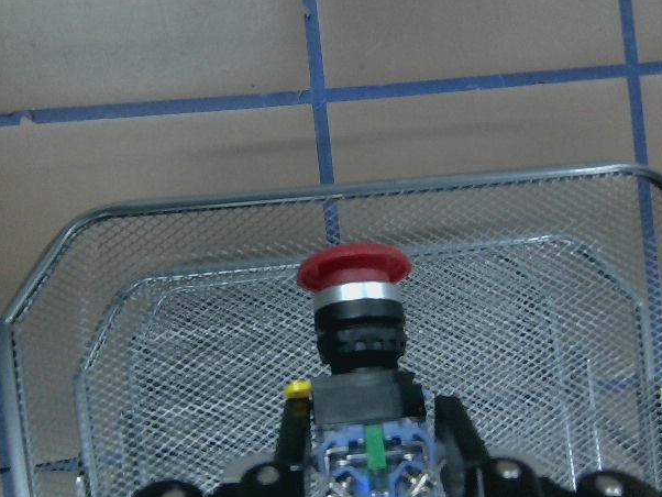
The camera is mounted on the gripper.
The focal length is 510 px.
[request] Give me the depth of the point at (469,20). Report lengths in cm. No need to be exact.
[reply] 37 cm
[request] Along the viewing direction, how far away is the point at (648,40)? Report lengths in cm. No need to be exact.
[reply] 38 cm
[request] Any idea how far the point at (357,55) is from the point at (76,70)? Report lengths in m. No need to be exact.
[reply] 0.20 m
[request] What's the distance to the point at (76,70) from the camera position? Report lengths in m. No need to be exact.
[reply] 0.35 m
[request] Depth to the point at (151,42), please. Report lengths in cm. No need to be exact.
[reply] 35 cm
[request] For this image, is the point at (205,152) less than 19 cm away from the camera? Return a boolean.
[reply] false
